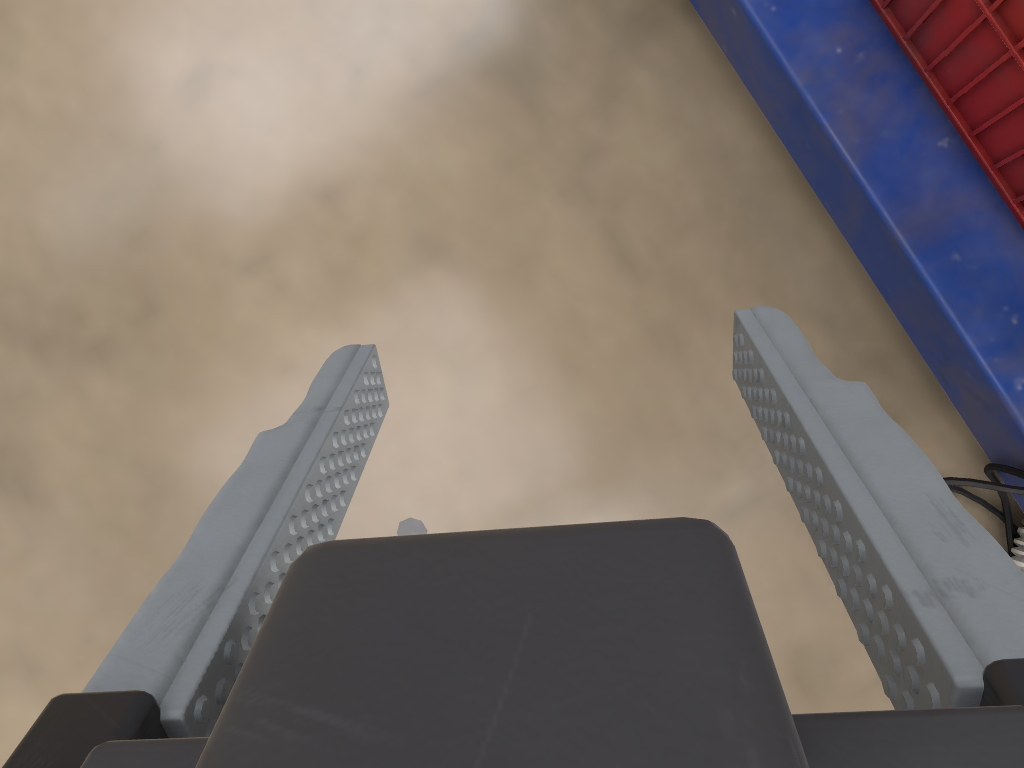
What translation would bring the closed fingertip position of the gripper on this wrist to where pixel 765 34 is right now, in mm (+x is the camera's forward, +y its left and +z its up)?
(732, -305, 429)

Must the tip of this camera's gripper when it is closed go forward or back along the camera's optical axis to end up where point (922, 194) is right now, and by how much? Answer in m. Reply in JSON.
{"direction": "forward", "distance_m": 0.708}

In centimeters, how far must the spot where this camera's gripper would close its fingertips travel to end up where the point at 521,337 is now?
96.8

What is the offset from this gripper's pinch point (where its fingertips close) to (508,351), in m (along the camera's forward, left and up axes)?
(0.968, 0.015, 0.045)

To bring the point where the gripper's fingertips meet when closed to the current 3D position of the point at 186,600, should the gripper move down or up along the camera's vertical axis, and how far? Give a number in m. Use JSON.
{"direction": "down", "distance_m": 0.034}

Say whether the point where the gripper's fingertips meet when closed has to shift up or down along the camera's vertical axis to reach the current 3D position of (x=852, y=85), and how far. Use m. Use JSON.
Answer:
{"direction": "up", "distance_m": 0.360}

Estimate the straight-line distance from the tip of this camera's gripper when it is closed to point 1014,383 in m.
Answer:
0.910

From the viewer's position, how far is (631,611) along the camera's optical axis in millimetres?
42

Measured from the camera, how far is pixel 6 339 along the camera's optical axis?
1.223 m

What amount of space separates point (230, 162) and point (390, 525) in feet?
2.125

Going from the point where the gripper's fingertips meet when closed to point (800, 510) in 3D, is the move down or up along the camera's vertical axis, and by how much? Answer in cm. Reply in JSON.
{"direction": "down", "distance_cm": 2.7}

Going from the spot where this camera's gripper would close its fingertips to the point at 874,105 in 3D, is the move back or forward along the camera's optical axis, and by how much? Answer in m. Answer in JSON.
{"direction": "forward", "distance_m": 0.716}

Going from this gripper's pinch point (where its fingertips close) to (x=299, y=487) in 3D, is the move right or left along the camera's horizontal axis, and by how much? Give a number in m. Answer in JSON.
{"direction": "left", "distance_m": 0.044}

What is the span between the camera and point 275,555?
0.346 feet

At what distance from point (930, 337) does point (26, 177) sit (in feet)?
4.671

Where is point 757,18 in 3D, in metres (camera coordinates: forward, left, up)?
(0.900, -0.305, 0.454)

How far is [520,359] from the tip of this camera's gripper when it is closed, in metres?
0.966

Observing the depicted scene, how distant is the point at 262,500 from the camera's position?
0.374 feet

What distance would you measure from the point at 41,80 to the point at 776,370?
4.826ft

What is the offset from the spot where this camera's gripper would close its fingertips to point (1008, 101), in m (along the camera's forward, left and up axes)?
(0.613, -0.526, 0.299)
